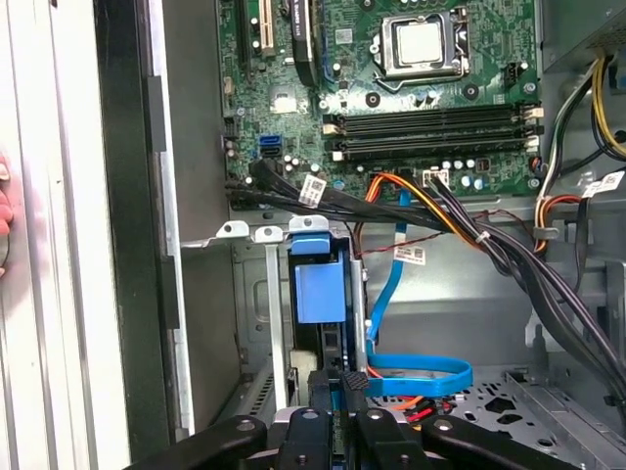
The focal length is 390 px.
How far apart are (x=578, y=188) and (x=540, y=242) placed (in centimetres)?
6.4

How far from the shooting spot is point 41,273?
35.6cm

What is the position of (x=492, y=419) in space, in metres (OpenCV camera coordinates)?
(0.122, 0.120, 0.258)

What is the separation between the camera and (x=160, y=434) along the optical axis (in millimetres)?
165

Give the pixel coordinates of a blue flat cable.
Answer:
(421, 386)

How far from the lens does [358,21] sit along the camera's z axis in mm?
304

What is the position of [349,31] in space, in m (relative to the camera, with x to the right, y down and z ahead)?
(0.030, -0.165, 0.305)

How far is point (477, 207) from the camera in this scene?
0.310 metres

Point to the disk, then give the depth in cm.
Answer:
[320,291], 17.3 cm

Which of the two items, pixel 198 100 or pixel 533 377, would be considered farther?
pixel 533 377

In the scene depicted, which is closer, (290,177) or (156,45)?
(156,45)

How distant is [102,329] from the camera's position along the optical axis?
0.352 metres

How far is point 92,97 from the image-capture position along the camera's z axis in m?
0.343

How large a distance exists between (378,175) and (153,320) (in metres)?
0.182

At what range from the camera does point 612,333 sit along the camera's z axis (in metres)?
0.292

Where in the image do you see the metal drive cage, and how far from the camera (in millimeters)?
[276,323], 178 millimeters

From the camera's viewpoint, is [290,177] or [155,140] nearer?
[155,140]

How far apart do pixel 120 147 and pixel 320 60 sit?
173 millimetres

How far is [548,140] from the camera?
302mm

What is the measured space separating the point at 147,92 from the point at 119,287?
0.273 ft
